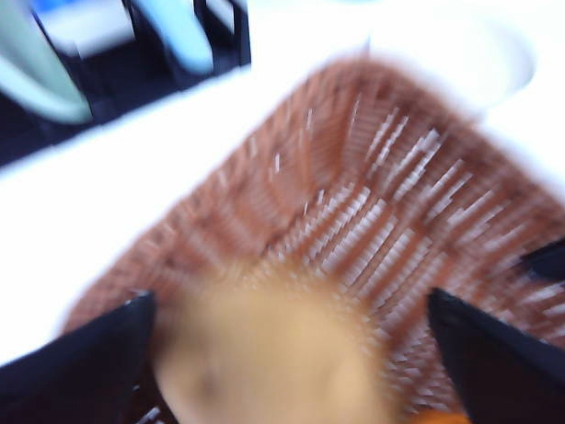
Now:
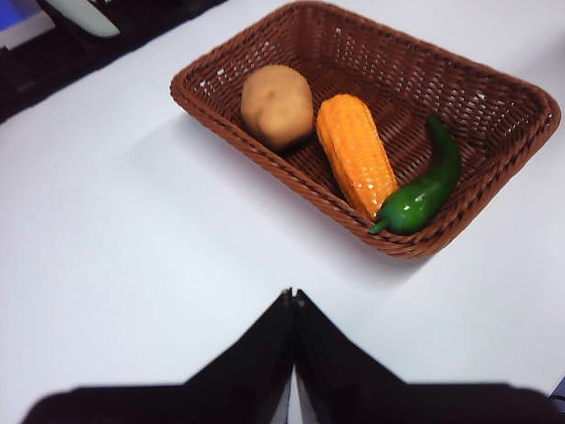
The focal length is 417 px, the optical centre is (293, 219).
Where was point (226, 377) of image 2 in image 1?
on the gripper
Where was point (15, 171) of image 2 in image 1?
out of view
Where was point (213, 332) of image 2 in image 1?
out of view
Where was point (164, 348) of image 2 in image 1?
out of view
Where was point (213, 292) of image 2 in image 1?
out of view
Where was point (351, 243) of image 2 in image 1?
out of view
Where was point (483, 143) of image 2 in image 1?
hidden
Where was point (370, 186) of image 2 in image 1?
out of view
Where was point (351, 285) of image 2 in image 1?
out of view
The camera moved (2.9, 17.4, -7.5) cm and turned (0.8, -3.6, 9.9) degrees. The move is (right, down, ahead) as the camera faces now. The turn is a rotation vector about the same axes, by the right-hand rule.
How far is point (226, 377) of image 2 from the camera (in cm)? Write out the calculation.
Match in image 1: it moves with the camera, so can't triangulate
Depth by eye ≈ 8.0 cm
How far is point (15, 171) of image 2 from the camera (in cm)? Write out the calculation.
Match in image 1: out of view, so can't triangulate
Depth by eye ≈ 44.6 cm
